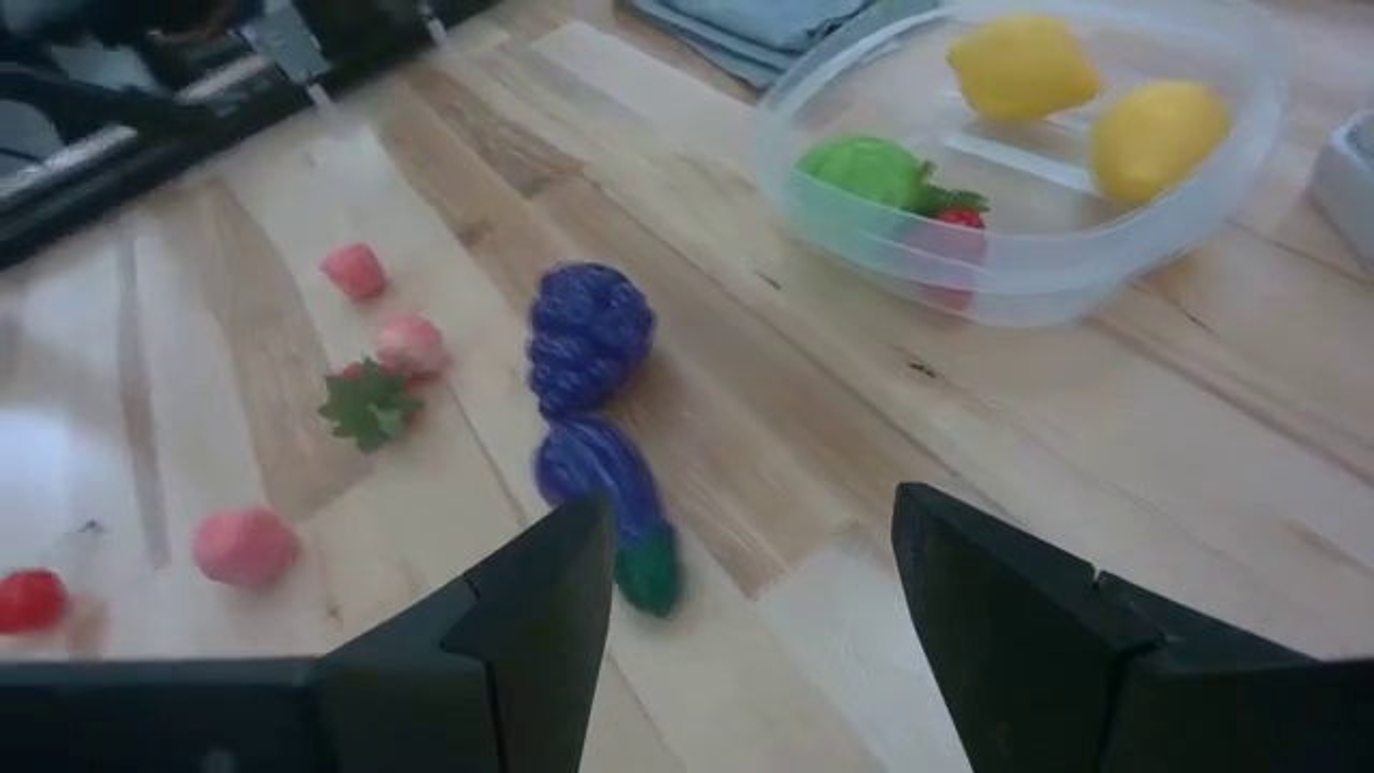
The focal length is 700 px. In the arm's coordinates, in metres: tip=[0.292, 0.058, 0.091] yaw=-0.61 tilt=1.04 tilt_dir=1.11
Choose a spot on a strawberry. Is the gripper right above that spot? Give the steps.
Strawberry: pixel (31, 589)
Going straight down, the gripper lands at: (821, 697)
Gap right in the image: about -0.307 m
Gap up in the image: about 0.052 m
Image right, in the arm's axes = (cos(yaw), sin(yaw)) = (cos(-0.61), sin(-0.61)) = (0.820, -0.573)
Image up, in the arm's axes = (-sin(yaw), cos(yaw)) = (0.573, 0.820)
Move = gap right * image right + gap up * image up = -0.307 * (0.820, -0.573) + 0.052 * (0.573, 0.820) = (-0.222, 0.219) m
Goal = tip + move = (0.292, 0.058) + (-0.222, 0.219) = (0.070, 0.277) m
Length of the move = sqrt((-0.222)^2 + 0.219^2) = 0.312 m
Lined up (within 0.02 m)? 0.312 >= 0.02, so no
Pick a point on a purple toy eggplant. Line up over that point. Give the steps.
Purple toy eggplant: pixel (589, 460)
Going straight down, the gripper lands at: (821, 697)
Gap right in the image: about -0.066 m
Gap up in the image: about 0.071 m
Image right, in the arm's axes = (cos(yaw), sin(yaw)) = (cos(-0.61), sin(-0.61)) = (0.820, -0.573)
Image up, in the arm's axes = (-sin(yaw), cos(yaw)) = (0.573, 0.820)
Move = gap right * image right + gap up * image up = -0.066 * (0.820, -0.573) + 0.071 * (0.573, 0.820) = (-0.013, 0.096) m
Goal = tip + move = (0.292, 0.058) + (-0.013, 0.096) = (0.279, 0.154) m
Length of the move = sqrt((-0.013)^2 + 0.096^2) = 0.097 m
Lined up before the move (within 0.02 m)? 0.097 >= 0.02, so no
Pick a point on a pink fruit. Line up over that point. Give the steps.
Pink fruit: pixel (351, 267)
Going straight down, the gripper lands at: (821, 697)
Gap right in the image: about -0.215 m
Gap up in the image: about 0.216 m
Image right, in the arm's axes = (cos(yaw), sin(yaw)) = (cos(-0.61), sin(-0.61)) = (0.820, -0.573)
Image up, in the arm's axes = (-sin(yaw), cos(yaw)) = (0.573, 0.820)
Move = gap right * image right + gap up * image up = -0.215 * (0.820, -0.573) + 0.216 * (0.573, 0.820) = (-0.053, 0.300) m
Goal = tip + move = (0.292, 0.058) + (-0.053, 0.300) = (0.239, 0.358) m
Length of the move = sqrt((-0.053)^2 + 0.300^2) = 0.305 m
Lined up before the move (within 0.02 m)? 0.305 >= 0.02, so no
